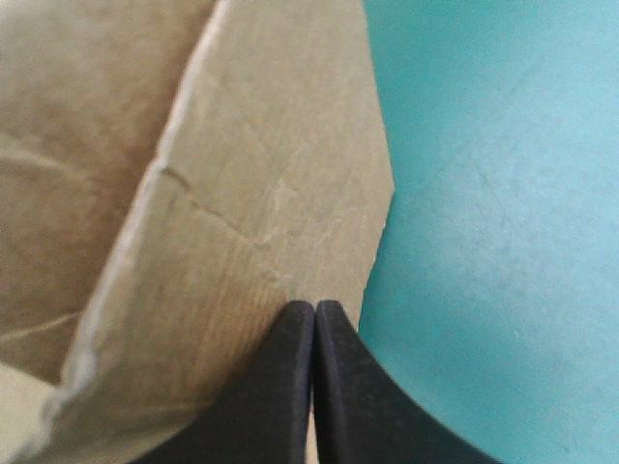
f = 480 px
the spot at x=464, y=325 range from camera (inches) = 9.0
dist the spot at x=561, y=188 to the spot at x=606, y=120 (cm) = 3.7
